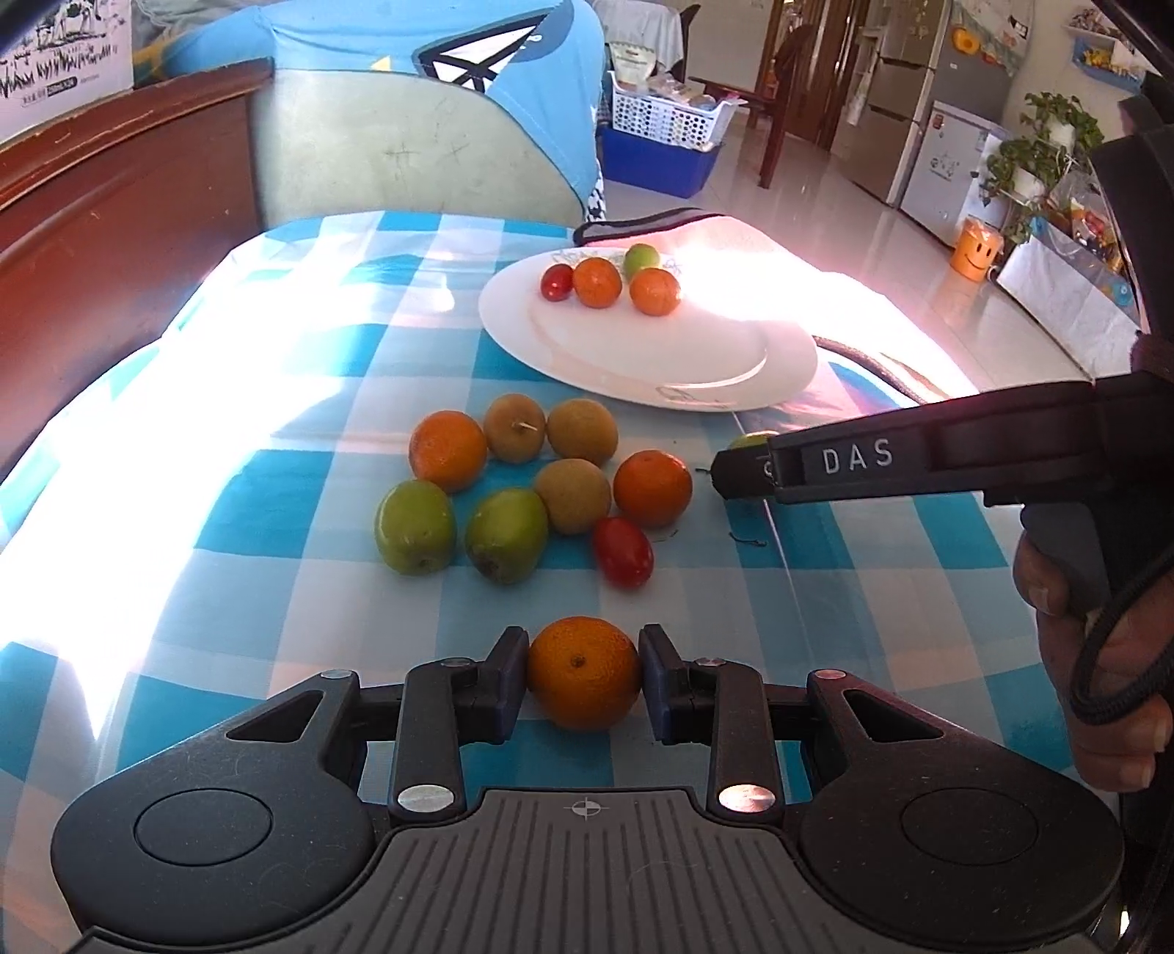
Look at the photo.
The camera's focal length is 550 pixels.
Prompt: Is the width of the green fruit at 413,518 shorter than 4 centimeters? Yes or no?
Response: yes

Prompt: Is the white plate at 731,349 on the right-hand or left-hand side of the green fruit at 413,518 in this picture?
Response: right

Prompt: Which vertical direction in the frame gets the green fruit at 413,518 over to the white plate at 731,349?
Response: up

